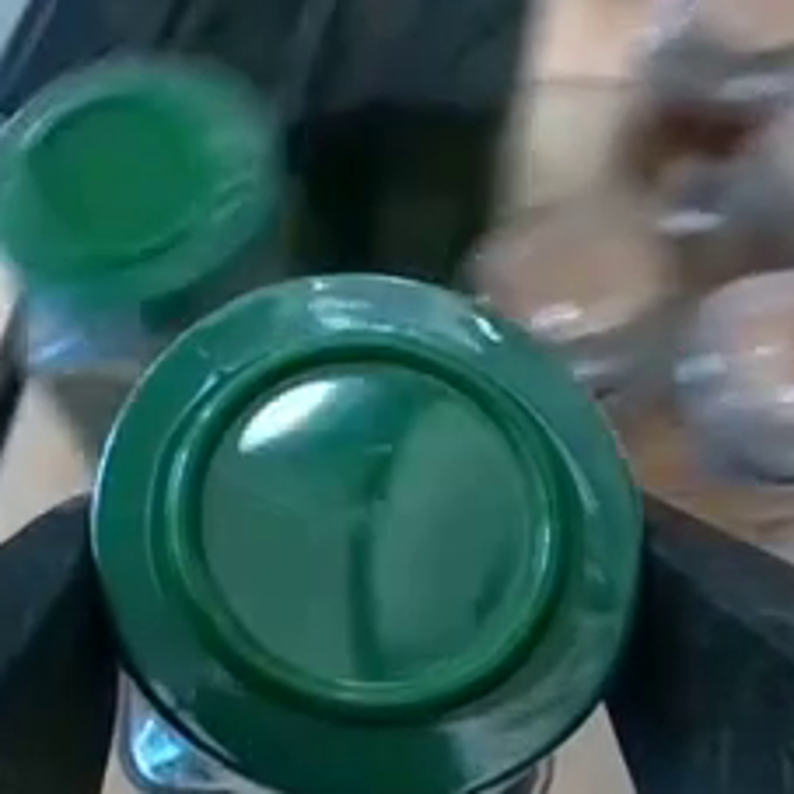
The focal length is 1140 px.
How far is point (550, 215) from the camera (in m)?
0.202
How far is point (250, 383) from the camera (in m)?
0.091
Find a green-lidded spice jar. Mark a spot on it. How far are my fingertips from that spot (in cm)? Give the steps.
Where the fingertips would meet: pixel (364, 539), depth: about 11.0 cm
Green-lidded spice jar: pixel (365, 543), depth: about 8.6 cm
Forward = object depth - fingertip depth = 8.6 - 11.0 = -2.4 cm
Right of the fingertips: about -0.2 cm
Down from the fingertips: about -0.4 cm
Distance = sqrt(forward^2 + right^2 + down^2) = sqrt((-2.4)^2 + (-0.2)^2 + (-0.4)^2) = 2.4 cm
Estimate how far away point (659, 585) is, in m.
0.086
